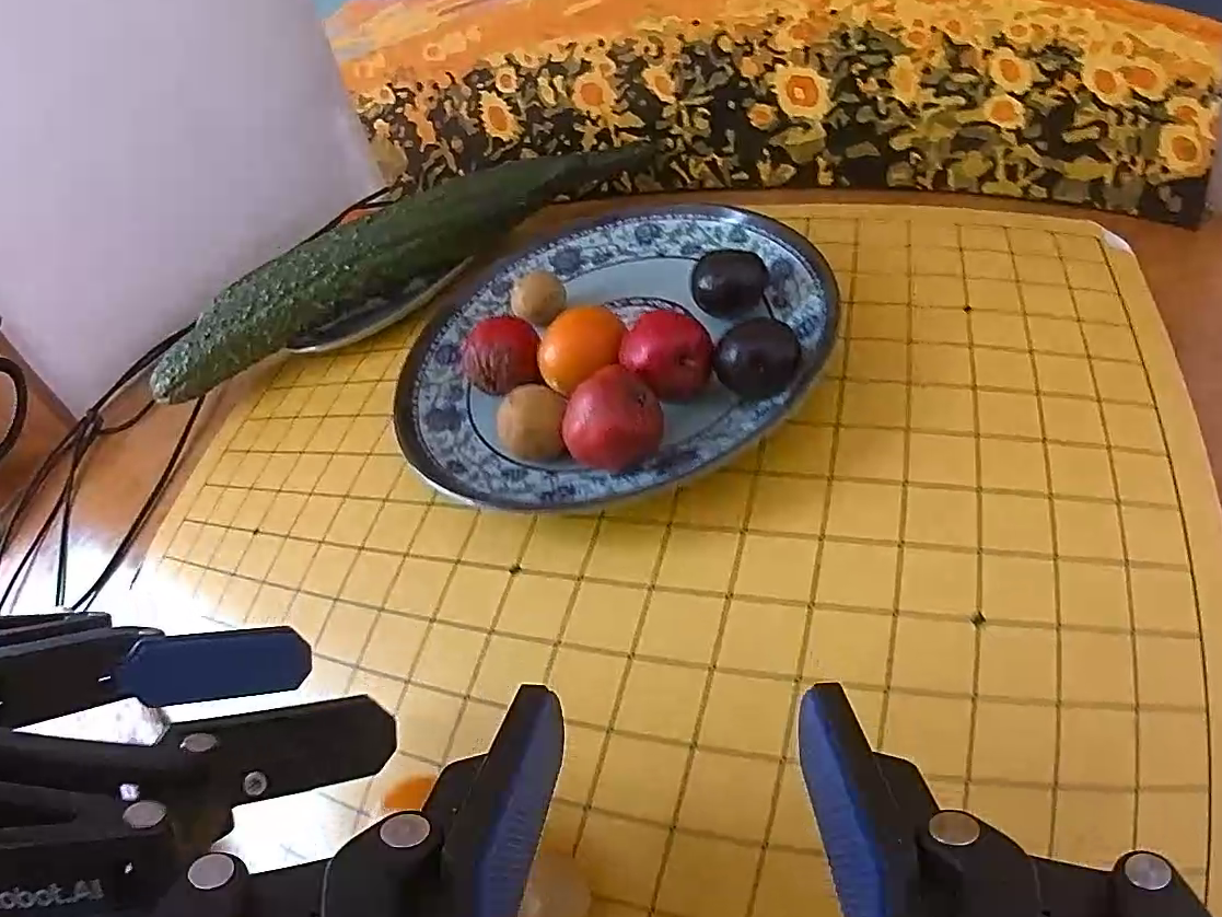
Jaw opening for the red fruit near (613, 422)? Don't use digits.

Three centimetres

how far apart the small tan-brown round fruit near (527, 422) and the blue-patterned plate near (630, 259)
Don't use digits.

Twelve centimetres

Estimate the true distance between the orange near (582, 338) and the red fruit near (613, 422). Don't use digits.

Four centimetres

